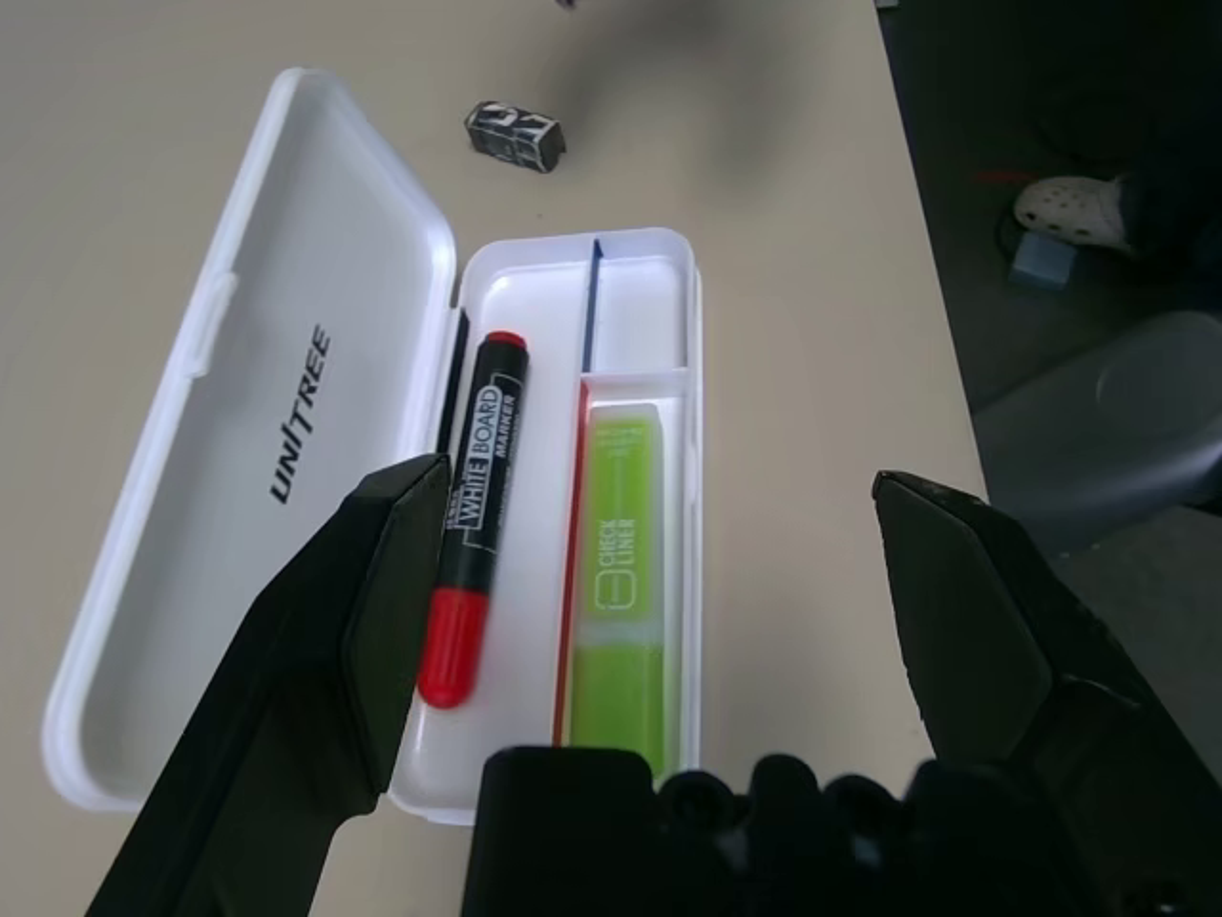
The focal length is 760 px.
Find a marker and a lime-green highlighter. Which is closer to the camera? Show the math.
Marker: pixel (499, 381), depth ~ 25.1 cm
Lime-green highlighter: pixel (617, 702), depth ~ 21.0 cm
Depths: 21.0 < 25.1
Closer: lime-green highlighter
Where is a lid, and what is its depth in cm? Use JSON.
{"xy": [302, 383], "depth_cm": 20.8}
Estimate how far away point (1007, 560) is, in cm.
9.0
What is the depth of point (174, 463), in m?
0.167
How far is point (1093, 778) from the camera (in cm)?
7.5
